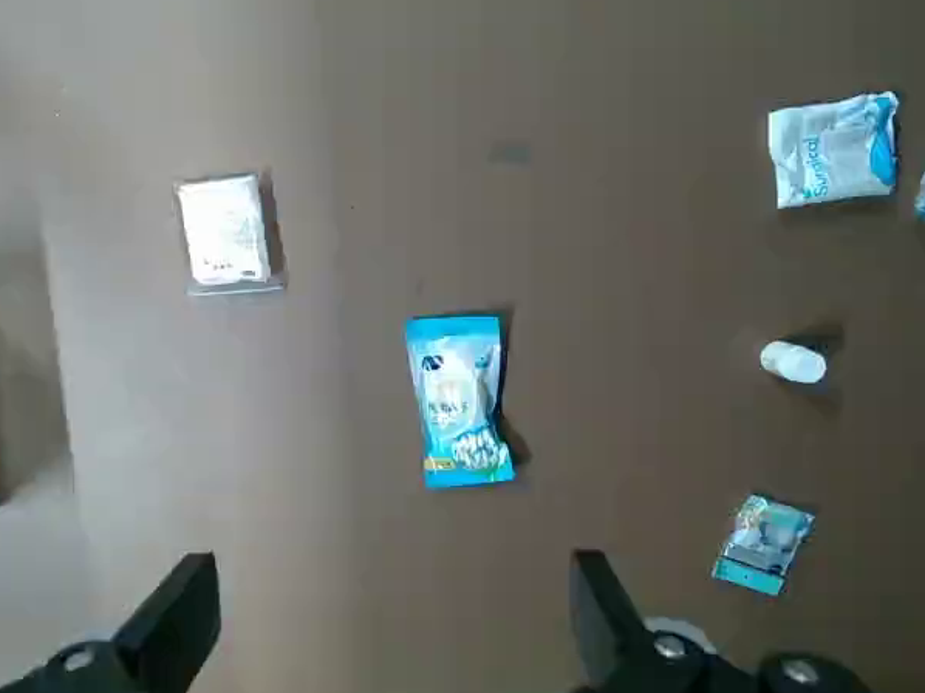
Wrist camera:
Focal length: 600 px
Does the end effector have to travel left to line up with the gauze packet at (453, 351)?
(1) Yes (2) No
2
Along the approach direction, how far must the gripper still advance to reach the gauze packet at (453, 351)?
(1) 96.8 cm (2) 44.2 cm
2
